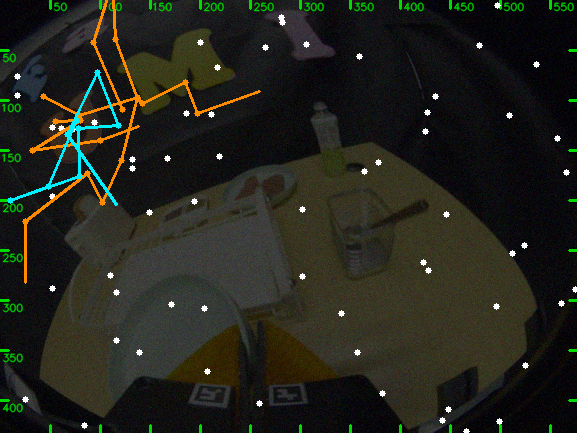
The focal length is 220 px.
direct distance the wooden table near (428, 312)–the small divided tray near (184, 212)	62.0 cm
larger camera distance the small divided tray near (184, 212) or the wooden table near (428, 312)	the small divided tray
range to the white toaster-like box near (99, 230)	42.3 cm
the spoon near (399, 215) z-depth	23.0 cm
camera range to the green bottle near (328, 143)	46.6 cm
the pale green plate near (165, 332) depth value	17.2 cm
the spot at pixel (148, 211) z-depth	74.6 cm
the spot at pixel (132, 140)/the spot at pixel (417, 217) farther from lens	the spot at pixel (132, 140)
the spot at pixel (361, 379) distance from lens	6.0 cm
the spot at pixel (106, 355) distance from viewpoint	22.4 cm
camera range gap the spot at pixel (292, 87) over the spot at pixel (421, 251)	30.4 cm
